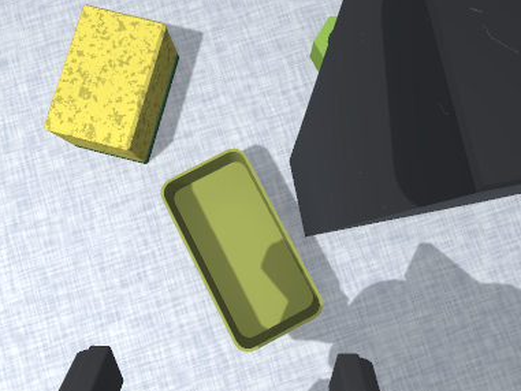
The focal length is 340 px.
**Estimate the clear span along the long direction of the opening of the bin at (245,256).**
12 centimetres

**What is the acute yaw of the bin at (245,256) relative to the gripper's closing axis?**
61°

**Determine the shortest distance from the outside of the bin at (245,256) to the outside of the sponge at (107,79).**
3 centimetres

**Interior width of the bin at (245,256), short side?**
6 centimetres

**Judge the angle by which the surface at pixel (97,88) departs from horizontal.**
0°

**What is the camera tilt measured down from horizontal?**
81°

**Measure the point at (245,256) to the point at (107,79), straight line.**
15 centimetres

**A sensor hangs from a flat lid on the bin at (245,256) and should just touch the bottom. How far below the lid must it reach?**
3 centimetres

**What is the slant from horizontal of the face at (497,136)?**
0°

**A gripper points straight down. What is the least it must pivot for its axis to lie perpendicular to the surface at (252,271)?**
0°

